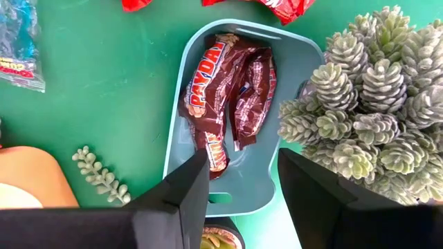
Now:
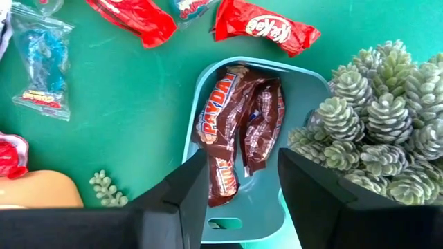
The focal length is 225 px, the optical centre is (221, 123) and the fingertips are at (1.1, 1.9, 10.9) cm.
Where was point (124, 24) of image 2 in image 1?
out of view
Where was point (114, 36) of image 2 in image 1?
out of view
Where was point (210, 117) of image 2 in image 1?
[198, 89]
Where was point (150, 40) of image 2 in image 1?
[131, 2]
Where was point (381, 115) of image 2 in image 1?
[376, 81]
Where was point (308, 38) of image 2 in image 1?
[302, 3]
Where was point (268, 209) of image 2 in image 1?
[258, 184]
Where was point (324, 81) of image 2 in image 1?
[318, 49]
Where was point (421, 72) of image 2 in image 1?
[420, 35]
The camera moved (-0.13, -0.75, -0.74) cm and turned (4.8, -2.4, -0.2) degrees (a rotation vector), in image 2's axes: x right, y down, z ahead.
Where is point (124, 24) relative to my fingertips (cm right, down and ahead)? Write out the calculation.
In image 1: out of view, so can't triangulate
Depth by eye ≈ 15.6 cm
Right of the camera = (x − centre x) × depth ÷ focal length = (124 − 221) × 15.6 ÷ 225 = -6.7 cm
Down from the camera = (y − centre y) × depth ÷ focal length = (24 − 123) × 15.6 ÷ 225 = -6.9 cm
From the fingertips = (right, down, depth) − fingertips = (-6.7, -6.9, 15.6) − (1.1, 1.9, 10.9) = (-7.8, -8.8, 4.7) cm
Would closing now pinch that exact spot? no
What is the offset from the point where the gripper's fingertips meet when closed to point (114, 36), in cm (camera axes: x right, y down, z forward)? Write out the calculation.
In image 1: out of view, so can't triangulate
Depth by eye ≈ 17.2 cm
Right of the camera = (x − centre x) × depth ÷ focal length = (114 − 221) × 17.2 ÷ 225 = -8.2 cm
Down from the camera = (y − centre y) × depth ÷ focal length = (36 − 123) × 17.2 ÷ 225 = -6.7 cm
From the fingertips = (right, down, depth) − fingertips = (-8.2, -6.7, 17.2) − (1.1, 1.9, 10.9) = (-9.3, -8.6, 6.3) cm
Would closing now pinch that exact spot? no
